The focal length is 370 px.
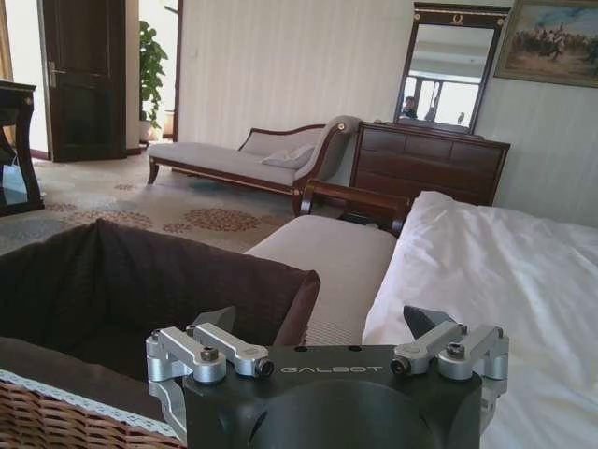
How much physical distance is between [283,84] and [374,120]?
0.96m

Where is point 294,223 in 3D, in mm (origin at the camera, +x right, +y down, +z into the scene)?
(-23, -28, 1571)

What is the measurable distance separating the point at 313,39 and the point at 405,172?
1552mm

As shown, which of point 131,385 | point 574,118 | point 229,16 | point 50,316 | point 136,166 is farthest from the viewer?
point 136,166

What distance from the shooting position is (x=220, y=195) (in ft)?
11.45

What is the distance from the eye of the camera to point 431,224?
42.75 inches

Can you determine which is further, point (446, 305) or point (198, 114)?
point (198, 114)

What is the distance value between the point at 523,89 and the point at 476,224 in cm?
246.7

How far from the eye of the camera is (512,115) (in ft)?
10.12

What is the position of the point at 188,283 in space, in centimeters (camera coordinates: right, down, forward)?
(-19.4, 9.4, 63.8)

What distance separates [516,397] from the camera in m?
0.41

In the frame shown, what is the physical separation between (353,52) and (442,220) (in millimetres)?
2693

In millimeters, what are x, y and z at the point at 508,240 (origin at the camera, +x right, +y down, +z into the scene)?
(606, 32, 1066)

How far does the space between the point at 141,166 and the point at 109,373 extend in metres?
4.24

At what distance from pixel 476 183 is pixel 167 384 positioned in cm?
308.9

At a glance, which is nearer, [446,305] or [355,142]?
[446,305]

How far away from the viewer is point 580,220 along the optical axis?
122.50 inches

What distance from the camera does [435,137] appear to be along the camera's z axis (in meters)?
2.88

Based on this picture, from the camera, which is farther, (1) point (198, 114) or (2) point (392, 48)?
(1) point (198, 114)

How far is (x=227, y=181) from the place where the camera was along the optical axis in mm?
3335

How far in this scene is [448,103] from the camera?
3.19 m

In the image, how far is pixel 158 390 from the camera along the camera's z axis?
0.16 m

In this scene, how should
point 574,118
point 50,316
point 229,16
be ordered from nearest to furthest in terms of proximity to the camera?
1. point 50,316
2. point 574,118
3. point 229,16
